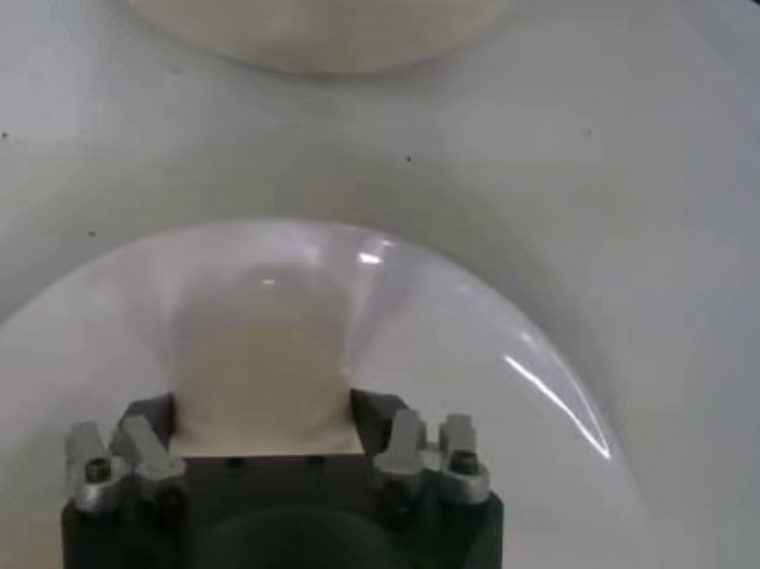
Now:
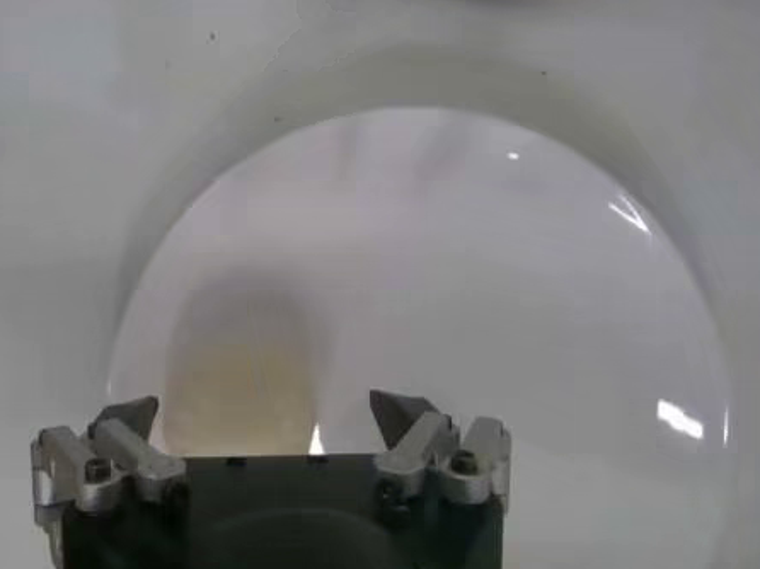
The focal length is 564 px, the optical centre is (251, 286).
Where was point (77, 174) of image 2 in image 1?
out of view
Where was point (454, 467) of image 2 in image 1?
on the gripper
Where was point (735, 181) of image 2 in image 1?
[629, 270]
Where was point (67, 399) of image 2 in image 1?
out of view
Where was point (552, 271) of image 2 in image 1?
[439, 399]
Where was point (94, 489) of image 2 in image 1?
on the gripper
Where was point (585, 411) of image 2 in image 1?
hidden
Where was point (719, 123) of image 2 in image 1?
[604, 206]
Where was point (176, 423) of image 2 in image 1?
out of view
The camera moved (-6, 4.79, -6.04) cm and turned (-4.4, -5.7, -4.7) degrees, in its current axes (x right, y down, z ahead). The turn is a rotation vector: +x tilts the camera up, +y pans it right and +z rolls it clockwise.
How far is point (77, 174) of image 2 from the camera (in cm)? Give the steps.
Same point in image 1: out of view, so can't triangulate
Depth by eye ≈ 31.8 cm
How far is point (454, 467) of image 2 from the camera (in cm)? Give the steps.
Same point in image 1: it moves with the camera, so can't triangulate
Depth by eye ≈ 15.8 cm
